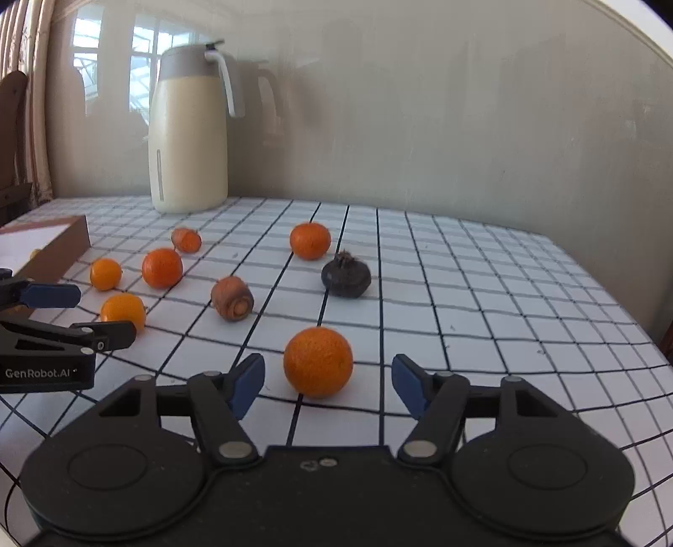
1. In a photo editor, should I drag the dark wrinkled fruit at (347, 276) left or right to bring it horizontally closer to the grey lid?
left
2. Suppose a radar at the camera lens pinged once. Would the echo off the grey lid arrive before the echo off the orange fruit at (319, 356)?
no
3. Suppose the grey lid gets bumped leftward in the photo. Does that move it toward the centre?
no
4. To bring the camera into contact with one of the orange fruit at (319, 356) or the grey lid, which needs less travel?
the orange fruit
